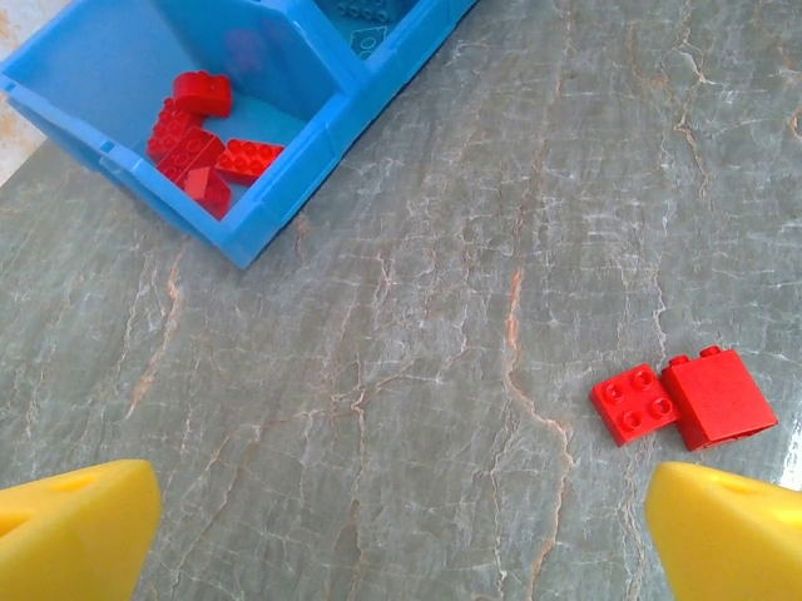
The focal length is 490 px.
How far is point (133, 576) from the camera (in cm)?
8.7
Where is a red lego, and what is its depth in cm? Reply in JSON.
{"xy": [722, 406], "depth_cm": 23.1}
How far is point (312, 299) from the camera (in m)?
0.348
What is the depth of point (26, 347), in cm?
39.3
